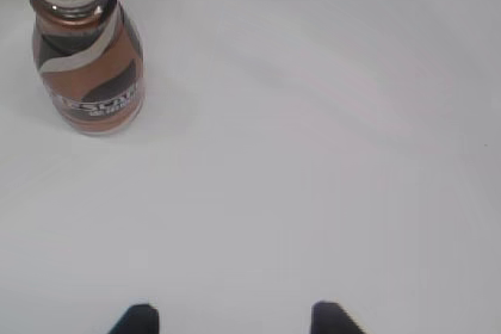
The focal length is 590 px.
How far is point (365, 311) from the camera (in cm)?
38.4
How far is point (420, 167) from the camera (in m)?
0.407
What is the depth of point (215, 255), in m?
0.379
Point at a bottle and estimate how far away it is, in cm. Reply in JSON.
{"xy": [87, 47], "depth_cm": 27.8}
